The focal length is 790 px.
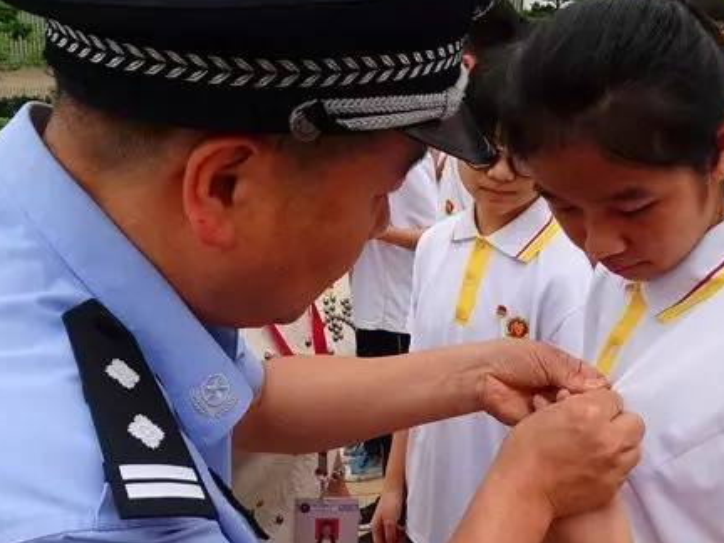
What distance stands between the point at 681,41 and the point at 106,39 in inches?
34.4

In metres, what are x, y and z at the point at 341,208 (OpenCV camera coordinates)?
(-0.03, -0.08, 0.97)

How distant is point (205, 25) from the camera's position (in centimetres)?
83

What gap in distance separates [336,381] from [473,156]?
0.79 m

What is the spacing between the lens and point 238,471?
1776mm

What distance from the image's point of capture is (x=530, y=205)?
2.25 m

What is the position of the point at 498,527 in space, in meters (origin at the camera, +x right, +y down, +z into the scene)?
(0.20, 0.37, 1.14)

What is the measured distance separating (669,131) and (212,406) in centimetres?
80

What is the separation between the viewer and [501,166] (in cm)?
215

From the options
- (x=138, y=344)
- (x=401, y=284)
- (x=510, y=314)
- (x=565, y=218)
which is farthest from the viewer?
(x=401, y=284)

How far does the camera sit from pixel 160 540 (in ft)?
2.55

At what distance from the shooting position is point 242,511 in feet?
3.69

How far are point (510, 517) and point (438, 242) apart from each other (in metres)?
1.37

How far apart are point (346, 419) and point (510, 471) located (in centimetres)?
59

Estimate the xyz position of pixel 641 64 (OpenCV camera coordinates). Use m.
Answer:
(0.44, -0.32, 1.22)

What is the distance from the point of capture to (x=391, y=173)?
1.01 meters

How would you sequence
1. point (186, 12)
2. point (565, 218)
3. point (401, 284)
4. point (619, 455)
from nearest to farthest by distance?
point (186, 12)
point (619, 455)
point (565, 218)
point (401, 284)

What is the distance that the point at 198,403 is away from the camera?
1044 millimetres

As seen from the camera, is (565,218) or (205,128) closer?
(205,128)

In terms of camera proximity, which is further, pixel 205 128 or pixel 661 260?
pixel 661 260

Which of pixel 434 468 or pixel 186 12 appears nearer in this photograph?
pixel 186 12

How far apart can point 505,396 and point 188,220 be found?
868 mm

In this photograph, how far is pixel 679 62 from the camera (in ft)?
4.02
